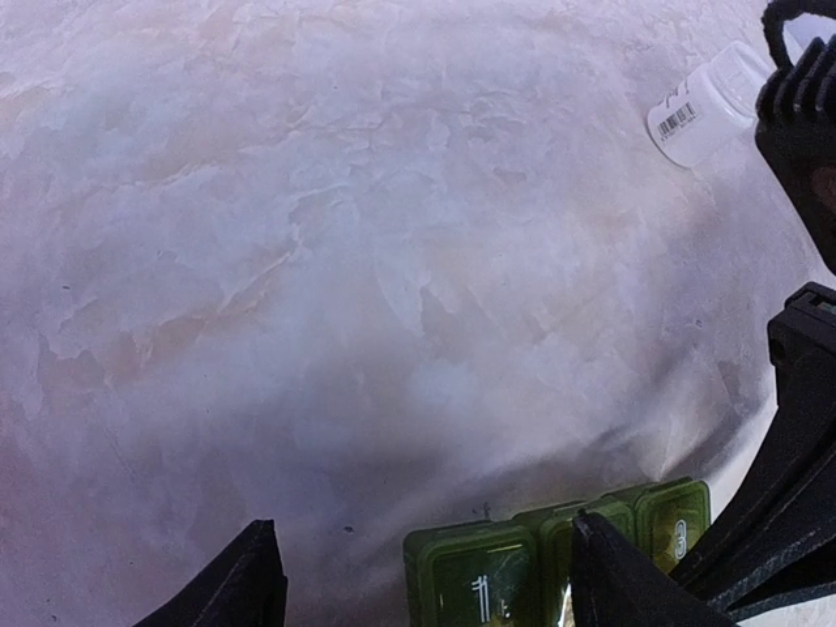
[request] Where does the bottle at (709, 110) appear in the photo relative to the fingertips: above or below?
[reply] Above.
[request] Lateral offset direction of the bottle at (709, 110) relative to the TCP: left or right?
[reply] Right.
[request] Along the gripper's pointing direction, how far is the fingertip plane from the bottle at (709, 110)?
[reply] 103 mm.
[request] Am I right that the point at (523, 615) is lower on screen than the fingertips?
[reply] Yes.
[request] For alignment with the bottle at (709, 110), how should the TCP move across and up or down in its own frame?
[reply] Right by 114 mm / up by 96 mm.
